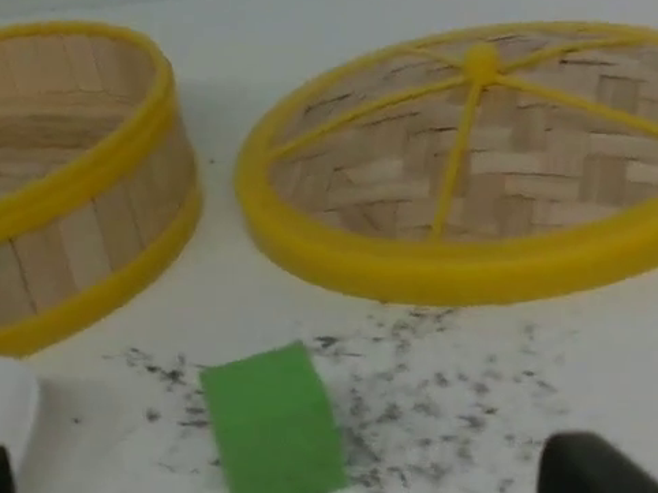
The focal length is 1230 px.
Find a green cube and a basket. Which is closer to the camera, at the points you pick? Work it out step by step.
Green cube: at (281, 455), depth ≈ 36.7 cm
Basket: at (505, 161), depth ≈ 47.6 cm
Depths: 36.7 < 47.6
Closer: green cube
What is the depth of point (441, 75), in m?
0.542
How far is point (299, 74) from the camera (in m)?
0.667
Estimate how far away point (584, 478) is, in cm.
10.3
